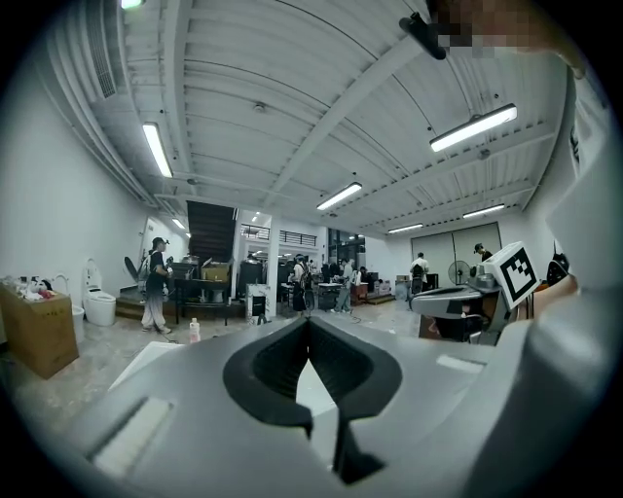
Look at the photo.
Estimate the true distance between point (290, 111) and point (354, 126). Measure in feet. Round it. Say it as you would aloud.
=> three feet
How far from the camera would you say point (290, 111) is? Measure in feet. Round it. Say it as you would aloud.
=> four feet
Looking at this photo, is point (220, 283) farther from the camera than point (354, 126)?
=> yes
